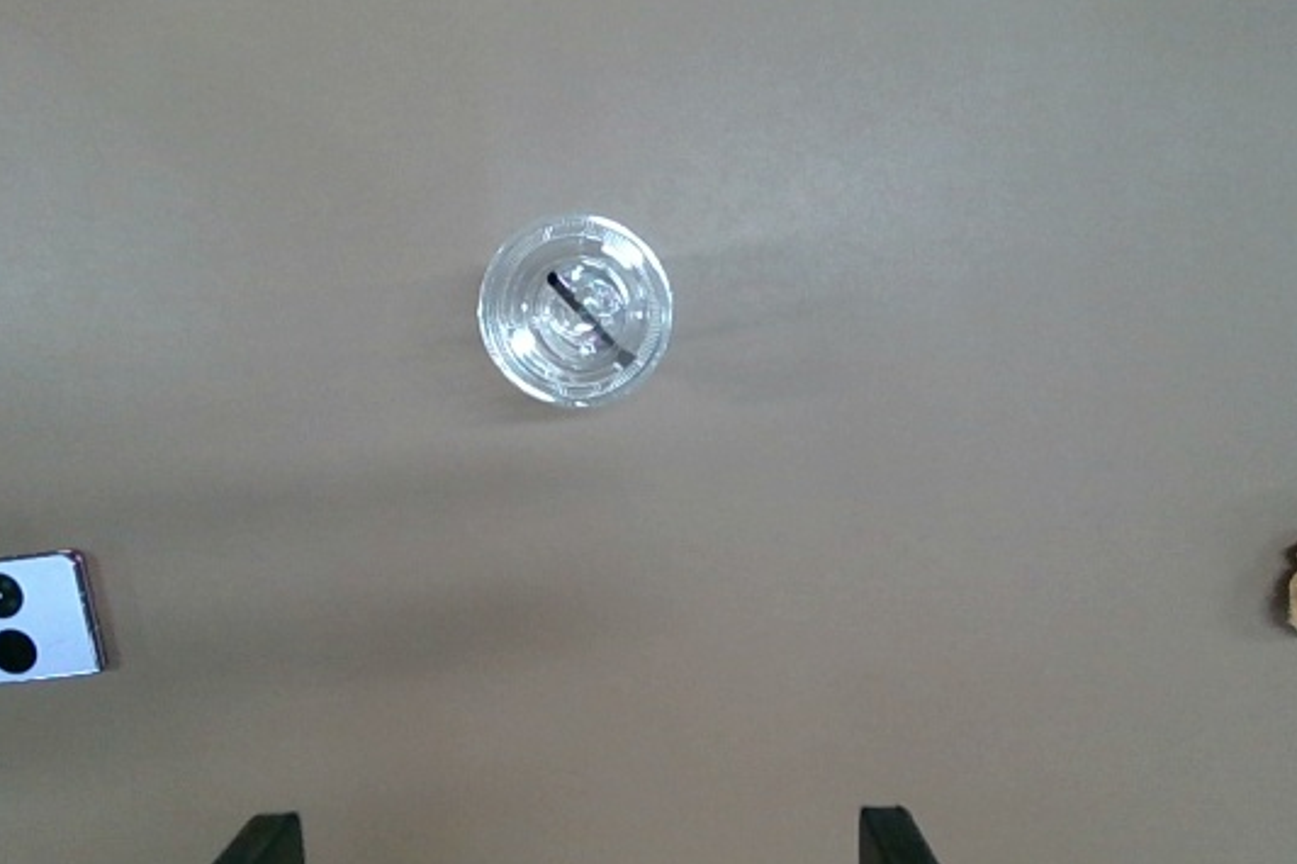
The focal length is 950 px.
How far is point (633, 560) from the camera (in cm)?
64.4
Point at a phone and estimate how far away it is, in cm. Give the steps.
Location: (35, 621)
Endpoints: (27, 557), (45, 680)
Size in the image = sqrt((45 - 27)**2 + (680 - 557)**2) = 124 px
Real size ~ 8.5 cm
Depth = focal length * real size / size in the image = 950 * 8.5 / 124 = 65.1 cm
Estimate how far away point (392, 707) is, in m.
0.66
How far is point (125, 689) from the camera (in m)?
0.65
